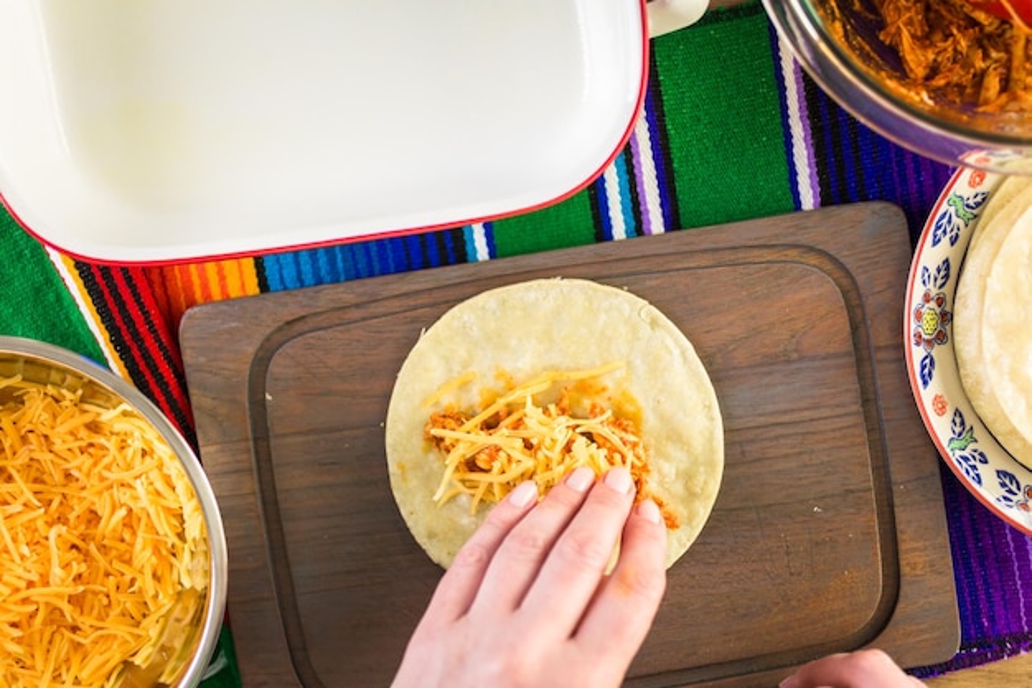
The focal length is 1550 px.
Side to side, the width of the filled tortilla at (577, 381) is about 148 mm.
